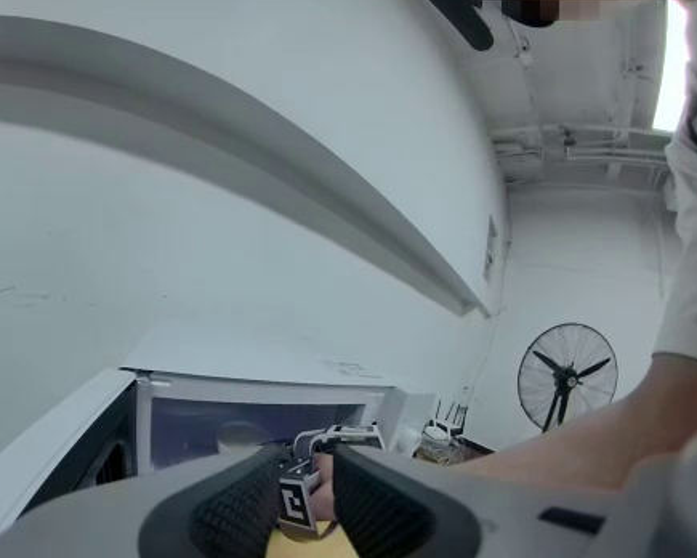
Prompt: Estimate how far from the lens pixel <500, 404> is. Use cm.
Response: roughly 222.5 centimetres

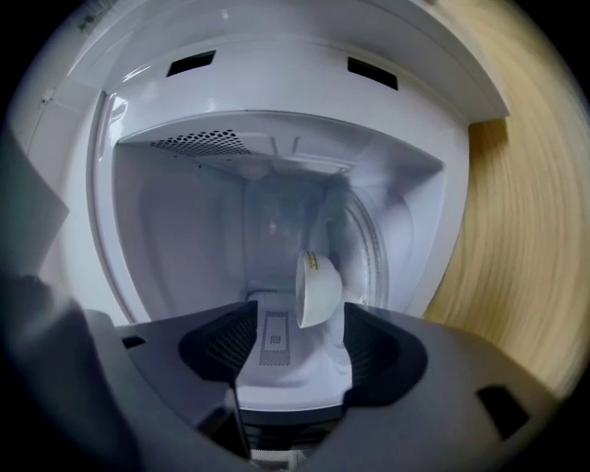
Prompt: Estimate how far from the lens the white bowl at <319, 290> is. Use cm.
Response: roughly 14.3 centimetres

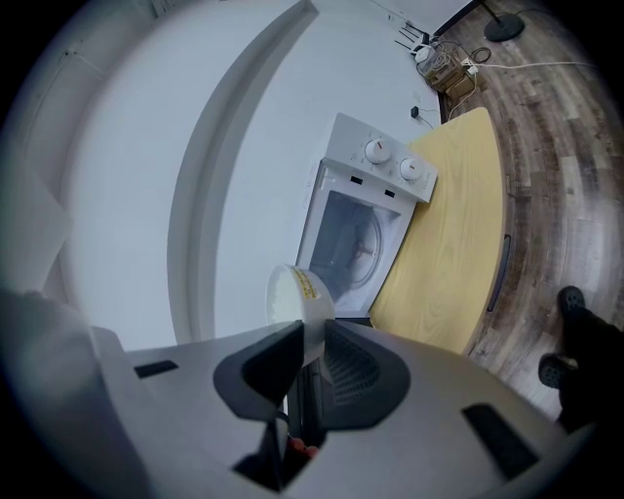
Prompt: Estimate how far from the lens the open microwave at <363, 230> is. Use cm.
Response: roughly 46.0 centimetres

